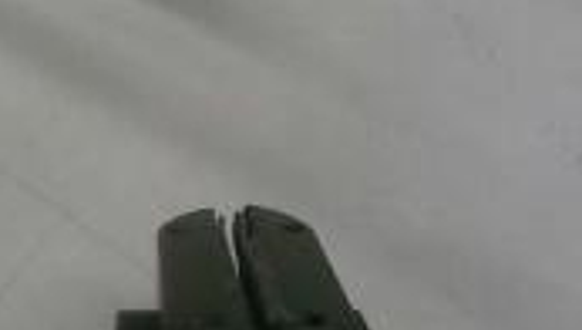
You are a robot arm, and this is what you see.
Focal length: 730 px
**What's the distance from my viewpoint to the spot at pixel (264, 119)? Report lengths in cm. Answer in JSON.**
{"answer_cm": 16.3}

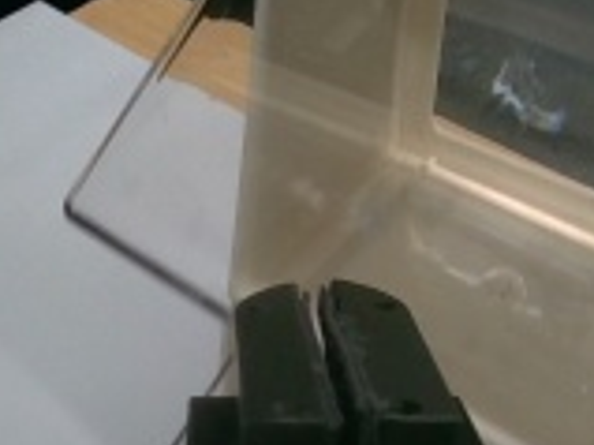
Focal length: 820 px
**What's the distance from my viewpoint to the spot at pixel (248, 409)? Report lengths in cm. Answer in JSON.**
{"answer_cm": 8.1}

